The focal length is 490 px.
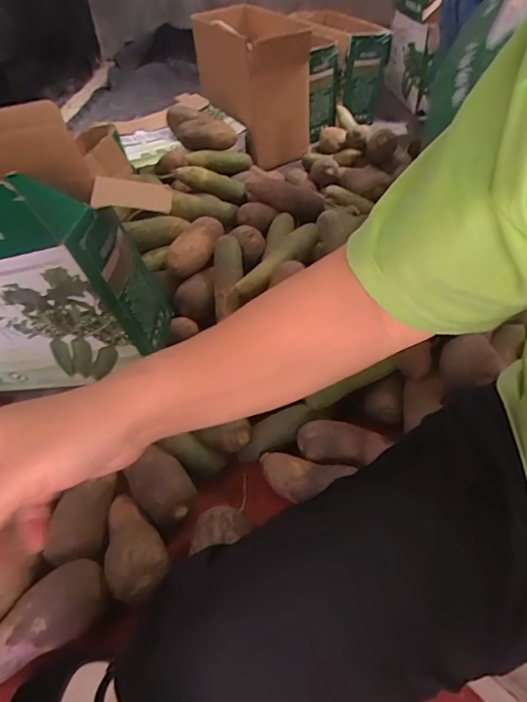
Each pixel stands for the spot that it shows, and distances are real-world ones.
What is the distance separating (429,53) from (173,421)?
1.701 m

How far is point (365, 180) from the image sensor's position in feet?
4.231

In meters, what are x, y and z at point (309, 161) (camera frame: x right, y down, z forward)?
(0.133, -0.543, 1.395)

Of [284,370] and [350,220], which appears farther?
[350,220]

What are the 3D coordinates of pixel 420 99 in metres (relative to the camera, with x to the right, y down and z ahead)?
(0.531, -0.853, 1.647)

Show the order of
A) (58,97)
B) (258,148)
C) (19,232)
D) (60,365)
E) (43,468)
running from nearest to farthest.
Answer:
(43,468) < (19,232) < (60,365) < (258,148) < (58,97)

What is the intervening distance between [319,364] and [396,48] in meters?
1.718

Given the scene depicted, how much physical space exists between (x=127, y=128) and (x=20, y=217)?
1.030 m

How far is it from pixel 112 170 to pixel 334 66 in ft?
2.545

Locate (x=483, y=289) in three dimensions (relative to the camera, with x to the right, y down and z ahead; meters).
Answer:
(0.119, -0.033, 0.263)

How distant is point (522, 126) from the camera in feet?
0.674

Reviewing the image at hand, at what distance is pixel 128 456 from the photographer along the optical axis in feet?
0.939

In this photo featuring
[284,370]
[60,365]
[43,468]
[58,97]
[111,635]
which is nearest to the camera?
[43,468]

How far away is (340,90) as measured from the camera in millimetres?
1521

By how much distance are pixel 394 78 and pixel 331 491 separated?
181.8cm

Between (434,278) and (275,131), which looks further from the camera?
(275,131)

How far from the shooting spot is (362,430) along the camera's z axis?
2.451 feet

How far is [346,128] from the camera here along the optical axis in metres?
1.504

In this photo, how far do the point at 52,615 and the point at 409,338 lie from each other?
540mm

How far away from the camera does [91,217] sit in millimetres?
564

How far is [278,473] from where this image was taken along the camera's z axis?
27.98 inches

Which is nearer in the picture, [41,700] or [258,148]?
[41,700]

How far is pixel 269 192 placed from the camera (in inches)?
40.36
